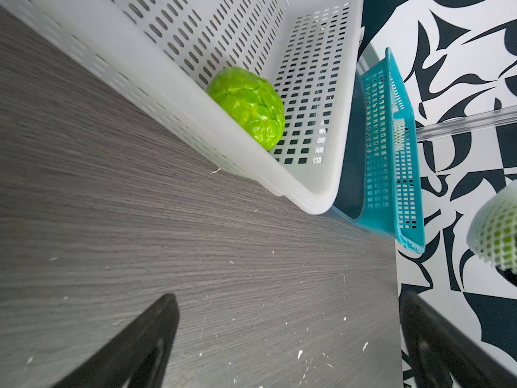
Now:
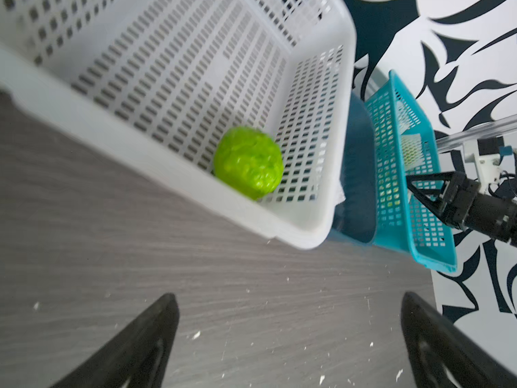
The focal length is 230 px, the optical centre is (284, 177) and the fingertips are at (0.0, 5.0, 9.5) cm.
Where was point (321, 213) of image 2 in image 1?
[327, 178]
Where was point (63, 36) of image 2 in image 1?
out of view
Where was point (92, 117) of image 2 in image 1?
out of view
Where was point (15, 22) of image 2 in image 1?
out of view
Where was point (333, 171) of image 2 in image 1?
[340, 134]
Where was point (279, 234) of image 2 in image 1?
[290, 192]
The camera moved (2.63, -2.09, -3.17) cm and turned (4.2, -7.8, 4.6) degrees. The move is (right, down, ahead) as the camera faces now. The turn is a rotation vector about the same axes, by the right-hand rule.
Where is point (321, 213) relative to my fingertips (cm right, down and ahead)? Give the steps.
Same point in image 1: (327, 178)
Lens distortion: small
With the camera's turn undone = (327, 178) rotated by (-4.2, 7.8, -4.6) degrees = (361, 190)
Disparity in x = 361 − 321 = 40 px
Pixels from centre = 361 − 284 = 77 px
Depth = (focal length × move right − pixels from centre × move ahead) / disparity = (230 × 2.63 − 77 × (-3.17)) / 40 = (604.9 − (-244.09)) / 40 = 848.99 / 40 = 21.2 cm
Right of the camera = (x − centre x) × depth / focal length = (321 − 284) × 21.2 / 230 = 3.4 cm
Down from the camera = (y − centre y) × depth / focal length = (213 − 177) × 21.2 / 230 = 3.3 cm
From the fingertips = (right, down, depth) − fingertips = (3.4, 3.3, 21.2) − (0.0, 5.0, 9.5) = (3.4, -1.7, 11.7) cm
Between the fingers? no
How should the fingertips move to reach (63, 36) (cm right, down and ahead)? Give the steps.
Same point in image 1: out of view, so can't triangulate
Estimated depth ≈ 16.6 cm
Right of the camera ≈ -16.1 cm
Down from the camera ≈ -9.5 cm
From the fingertips = (right, down, depth) − fingertips = (-16.1, -9.5, 16.6) − (0.0, 5.0, 9.5) = (-16.1, -14.5, 7.1) cm
Between the fingers? no
